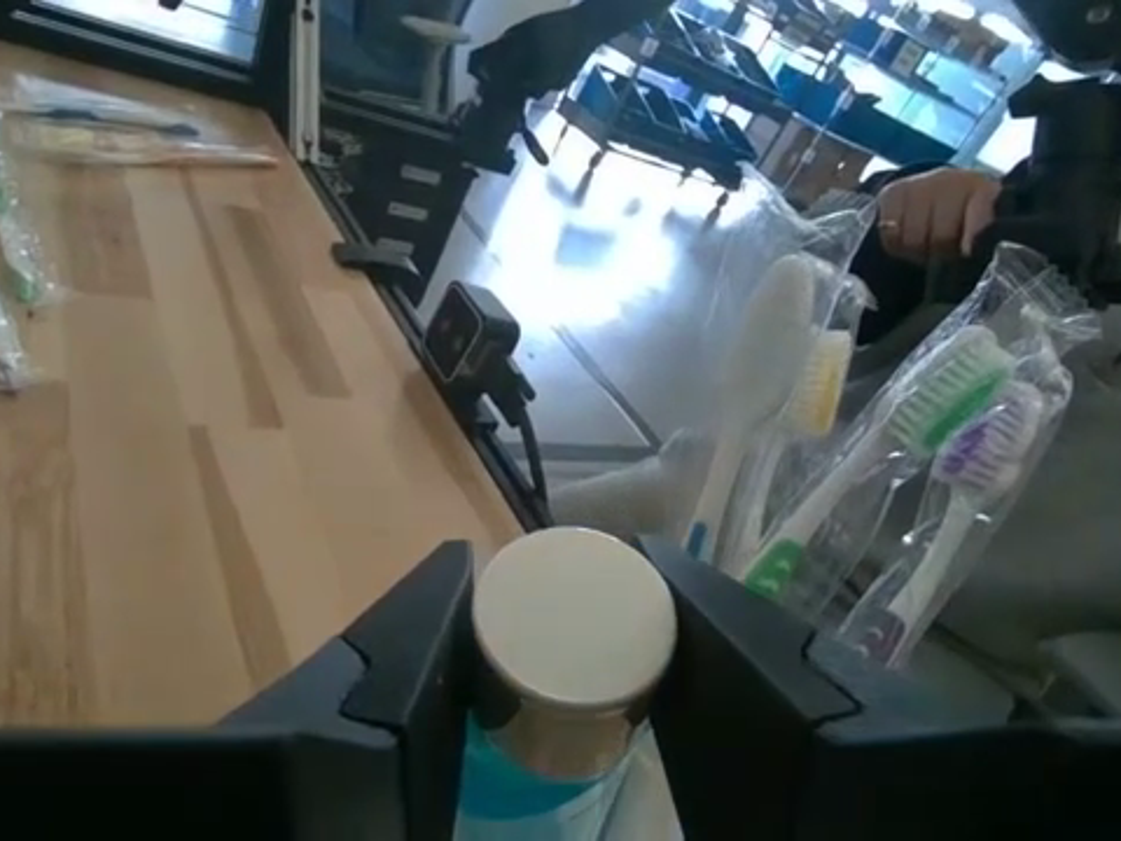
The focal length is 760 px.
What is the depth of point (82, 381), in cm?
31.8
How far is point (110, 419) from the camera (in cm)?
30.9
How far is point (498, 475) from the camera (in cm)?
38.4
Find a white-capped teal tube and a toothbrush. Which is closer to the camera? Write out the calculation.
White-capped teal tube: pixel (573, 610), depth ≈ 8.5 cm
Toothbrush: pixel (963, 372), depth ≈ 16.9 cm
Comparison: 8.5 < 16.9
Closer to the camera: white-capped teal tube
